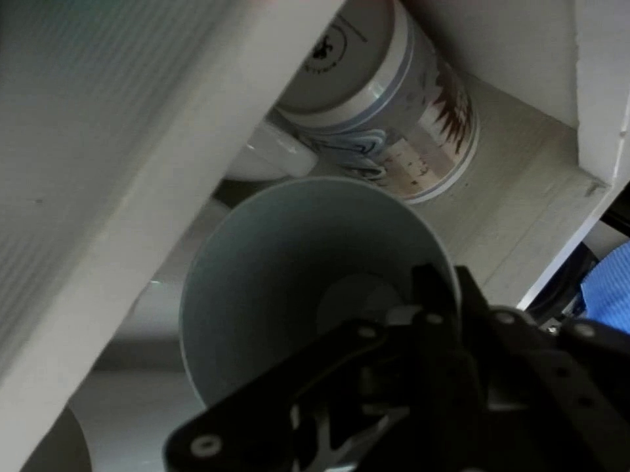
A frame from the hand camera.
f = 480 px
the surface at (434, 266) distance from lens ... 6.3 inches.
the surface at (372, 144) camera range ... 8.8 inches.
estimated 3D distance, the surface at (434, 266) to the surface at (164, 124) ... 4.0 inches.
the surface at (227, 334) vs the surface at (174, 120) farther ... The surface at (227, 334).
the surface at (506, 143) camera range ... 10.6 inches.
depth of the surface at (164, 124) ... 3.6 inches.
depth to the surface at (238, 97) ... 3.8 inches.
